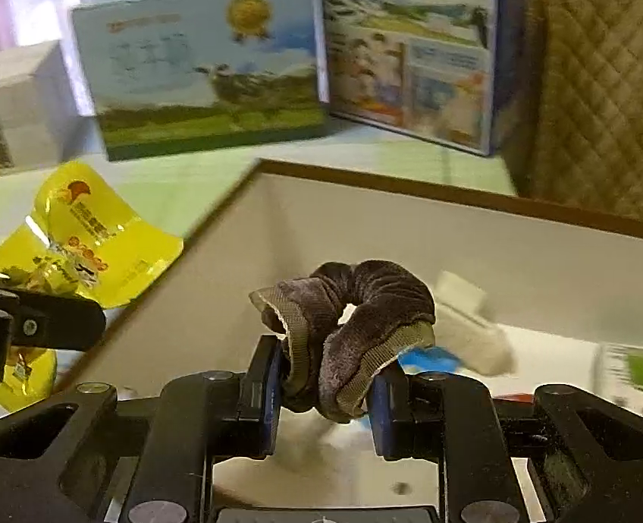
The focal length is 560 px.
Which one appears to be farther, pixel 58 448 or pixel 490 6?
pixel 490 6

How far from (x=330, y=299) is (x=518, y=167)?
0.633 m

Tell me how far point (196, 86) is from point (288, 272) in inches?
10.49

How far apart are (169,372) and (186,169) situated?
337 mm

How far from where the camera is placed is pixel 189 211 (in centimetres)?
57.7

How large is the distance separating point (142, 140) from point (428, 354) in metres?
0.439

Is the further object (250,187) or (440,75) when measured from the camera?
(440,75)

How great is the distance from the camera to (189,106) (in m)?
0.628

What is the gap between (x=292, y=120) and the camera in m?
0.650

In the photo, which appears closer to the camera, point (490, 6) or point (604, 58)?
point (490, 6)

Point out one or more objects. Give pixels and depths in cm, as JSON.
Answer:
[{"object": "purple velvet hair scrunchie", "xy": [348, 336], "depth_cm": 12.5}, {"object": "open white-lined cardboard box", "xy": [484, 253], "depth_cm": 38.8}]

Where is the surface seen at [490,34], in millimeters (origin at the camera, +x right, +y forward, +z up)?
(170, 517, 224)

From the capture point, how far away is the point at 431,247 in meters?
0.404

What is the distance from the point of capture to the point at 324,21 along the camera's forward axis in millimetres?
627

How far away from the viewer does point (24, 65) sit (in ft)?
2.006

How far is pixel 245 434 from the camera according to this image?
0.298 feet

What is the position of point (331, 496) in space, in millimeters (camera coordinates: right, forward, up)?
(6, 332, -146)

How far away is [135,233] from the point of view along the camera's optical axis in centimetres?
22.9
